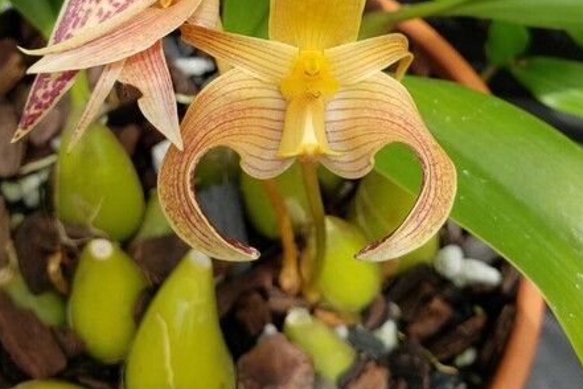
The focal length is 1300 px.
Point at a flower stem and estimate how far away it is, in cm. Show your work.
Pixel: (316, 218)
Endpoints: (308, 298), (312, 162)
Apparent size = √((312 − 308)² + (298 − 162)²) = 136 px
Actual size ≈ 3.1 cm
Distance from the camera = focal length × actual size / apparent size = 1300 × 3.1 / 136 = 29.6 cm
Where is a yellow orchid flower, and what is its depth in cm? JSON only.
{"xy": [310, 80], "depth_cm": 26.5}
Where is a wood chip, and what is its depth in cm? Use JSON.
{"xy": [23, 335], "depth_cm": 32.6}
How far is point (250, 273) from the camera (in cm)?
34.8
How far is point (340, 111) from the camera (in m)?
0.271
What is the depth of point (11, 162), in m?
0.366
